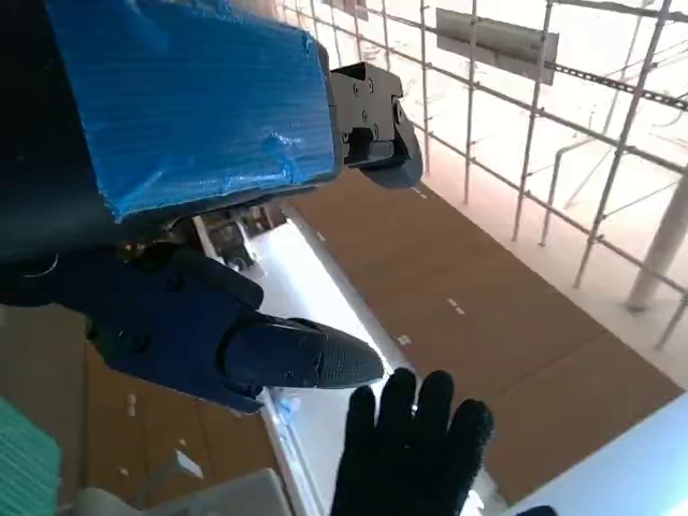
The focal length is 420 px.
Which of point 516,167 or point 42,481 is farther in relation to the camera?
point 516,167

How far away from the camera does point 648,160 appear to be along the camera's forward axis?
84.76 inches

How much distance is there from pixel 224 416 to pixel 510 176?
244.1 centimetres

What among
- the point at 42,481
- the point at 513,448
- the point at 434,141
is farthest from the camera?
the point at 434,141

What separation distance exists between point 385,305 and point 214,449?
108.9 centimetres

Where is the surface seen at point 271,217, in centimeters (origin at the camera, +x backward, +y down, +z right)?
(-347.3, -35.4, -58.6)

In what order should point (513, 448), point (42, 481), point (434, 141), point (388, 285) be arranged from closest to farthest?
point (42, 481) < point (513, 448) < point (388, 285) < point (434, 141)

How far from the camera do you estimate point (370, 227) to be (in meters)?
2.798

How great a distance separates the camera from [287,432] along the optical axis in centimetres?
215.9

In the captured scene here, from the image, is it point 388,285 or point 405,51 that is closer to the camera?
point 388,285

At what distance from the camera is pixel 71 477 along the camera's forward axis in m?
1.715

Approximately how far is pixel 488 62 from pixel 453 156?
2.609 ft

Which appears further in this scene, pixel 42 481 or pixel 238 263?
pixel 238 263

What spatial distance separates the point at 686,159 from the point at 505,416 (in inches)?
62.12

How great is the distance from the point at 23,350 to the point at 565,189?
3046 millimetres

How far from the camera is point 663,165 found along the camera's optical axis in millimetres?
2110

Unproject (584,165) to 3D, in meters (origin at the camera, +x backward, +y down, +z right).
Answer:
(-2.525, -0.578, 1.458)

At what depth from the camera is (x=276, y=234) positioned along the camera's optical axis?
3.320m

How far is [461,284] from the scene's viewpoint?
89.71 inches

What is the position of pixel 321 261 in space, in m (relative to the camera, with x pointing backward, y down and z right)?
(-2.845, 0.007, -0.139)

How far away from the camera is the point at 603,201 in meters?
2.429

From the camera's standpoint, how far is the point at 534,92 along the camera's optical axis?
2.576 m

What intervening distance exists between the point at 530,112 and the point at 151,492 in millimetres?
2888
